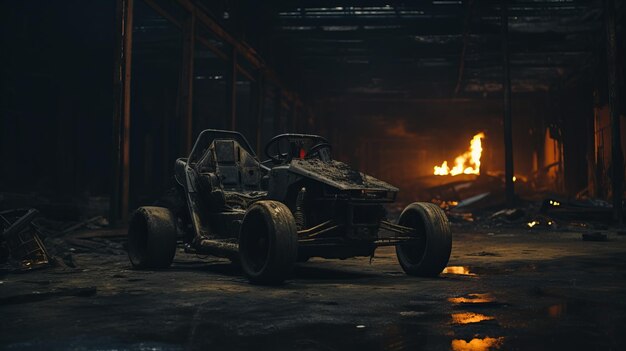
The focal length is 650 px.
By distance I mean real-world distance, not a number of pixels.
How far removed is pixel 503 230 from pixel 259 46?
894 cm

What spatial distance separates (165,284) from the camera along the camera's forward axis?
5812 millimetres

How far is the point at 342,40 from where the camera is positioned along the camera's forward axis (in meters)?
20.5

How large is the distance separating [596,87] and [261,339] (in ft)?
65.2

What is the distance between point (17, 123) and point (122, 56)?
38.1ft

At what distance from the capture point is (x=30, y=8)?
1686 cm

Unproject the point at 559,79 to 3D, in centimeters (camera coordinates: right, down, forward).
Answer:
(1010, -393, 2647)

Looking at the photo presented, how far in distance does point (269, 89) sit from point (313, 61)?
8.56 feet

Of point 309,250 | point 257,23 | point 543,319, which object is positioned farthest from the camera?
point 257,23

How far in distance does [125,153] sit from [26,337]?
21.8 ft

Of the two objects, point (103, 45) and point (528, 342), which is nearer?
point (528, 342)

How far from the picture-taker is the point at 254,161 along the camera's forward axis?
781 cm

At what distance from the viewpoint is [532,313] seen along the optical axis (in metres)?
4.27

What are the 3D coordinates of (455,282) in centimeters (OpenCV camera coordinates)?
(131, 99, 595)

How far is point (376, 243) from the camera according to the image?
627cm

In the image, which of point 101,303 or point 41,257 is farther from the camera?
point 41,257

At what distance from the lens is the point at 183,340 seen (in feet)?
11.3

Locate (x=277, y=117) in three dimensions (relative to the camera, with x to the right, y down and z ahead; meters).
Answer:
(-1.22, -1.99, 22.14)

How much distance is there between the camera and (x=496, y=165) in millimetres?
36125

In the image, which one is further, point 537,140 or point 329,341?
point 537,140

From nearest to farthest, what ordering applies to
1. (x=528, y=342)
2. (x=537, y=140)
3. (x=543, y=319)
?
(x=528, y=342), (x=543, y=319), (x=537, y=140)

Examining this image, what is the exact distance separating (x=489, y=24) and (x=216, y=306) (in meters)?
16.3

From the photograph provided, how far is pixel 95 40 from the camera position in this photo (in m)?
18.7
